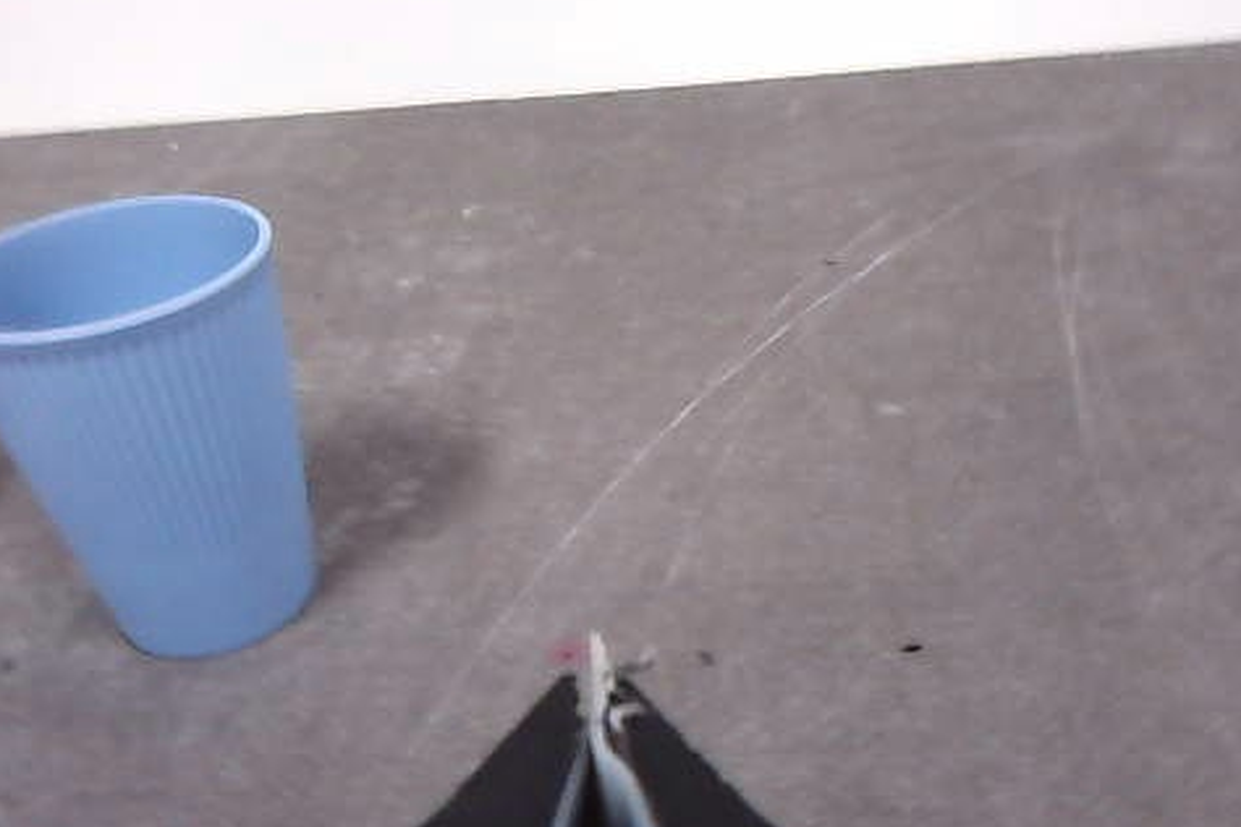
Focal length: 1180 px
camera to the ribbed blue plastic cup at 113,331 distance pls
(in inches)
Around 10.2 inches.
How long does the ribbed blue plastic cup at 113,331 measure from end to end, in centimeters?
Around 12.2 centimeters.
